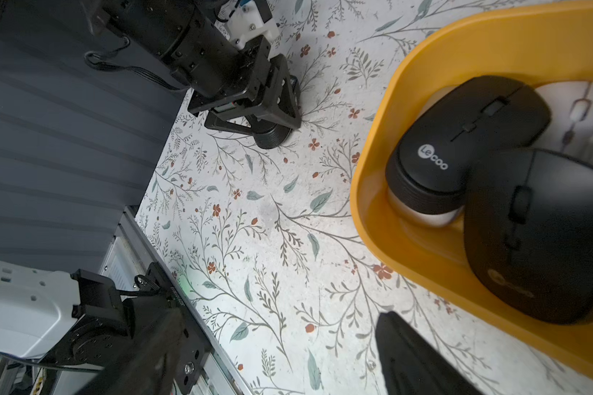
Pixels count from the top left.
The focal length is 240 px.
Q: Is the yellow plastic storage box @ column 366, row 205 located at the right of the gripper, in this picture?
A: Yes.
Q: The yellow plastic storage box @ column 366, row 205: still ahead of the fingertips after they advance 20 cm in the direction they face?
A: No.
